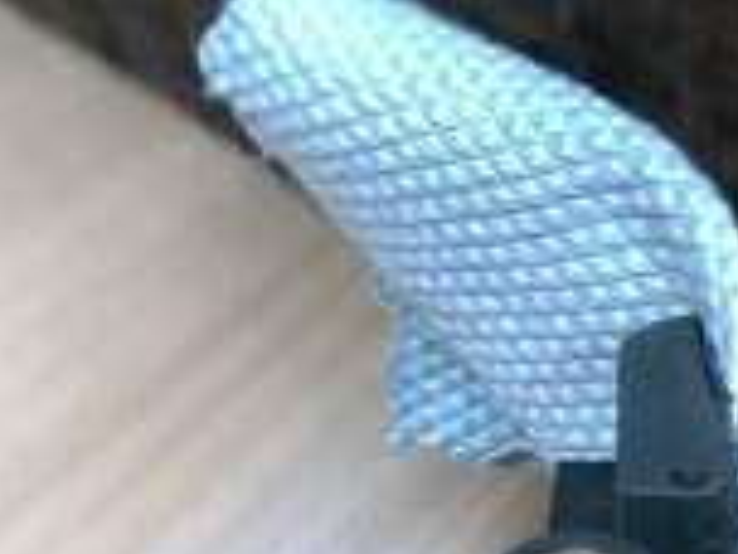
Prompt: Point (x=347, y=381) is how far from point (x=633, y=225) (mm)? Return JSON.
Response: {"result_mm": 100}

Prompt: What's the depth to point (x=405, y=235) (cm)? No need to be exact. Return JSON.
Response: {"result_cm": 13}

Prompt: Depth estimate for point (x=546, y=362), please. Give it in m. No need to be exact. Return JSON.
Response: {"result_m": 0.12}

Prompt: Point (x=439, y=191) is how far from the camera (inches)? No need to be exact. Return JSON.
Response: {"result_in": 5}

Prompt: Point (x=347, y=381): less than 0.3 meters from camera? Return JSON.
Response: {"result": true}

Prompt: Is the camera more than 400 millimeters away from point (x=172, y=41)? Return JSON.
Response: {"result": false}

